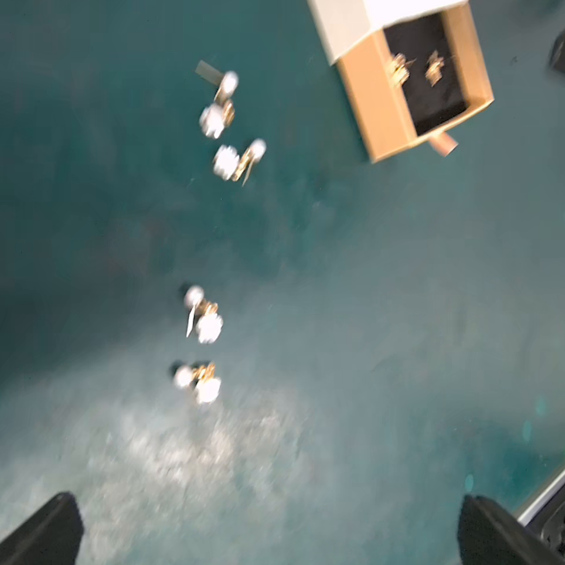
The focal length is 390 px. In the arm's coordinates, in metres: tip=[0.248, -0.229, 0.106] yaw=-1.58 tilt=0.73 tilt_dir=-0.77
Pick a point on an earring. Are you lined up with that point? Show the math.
Earring: pixel (208, 325)
Going straight down, the gripper lands at: (163, 430)
Offset right in the picture: about 0.021 m
Offset up in the picture: about 0.043 m
Picture right, in the arm's axes = (cos(yaw), sin(yaw)) = (cos(-1.58), sin(-1.58)) = (-0.009, -1.000)
Picture up, in the arm's axes = (-sin(yaw), cos(yaw)) = (1.000, -0.009)
Move = offset right * picture right + offset up * picture up = 0.021 * (-0.009, -1.000) + 0.043 * (1.000, -0.009) = (0.043, -0.021) m
Target = tip + move = (0.248, -0.229) + (0.043, -0.021) = (0.291, -0.250) m
Length of the move = sqrt(0.043^2 + (-0.021)^2) = 0.048 m
Lined up (within 0.02 m)? 0.048 >= 0.02, so no
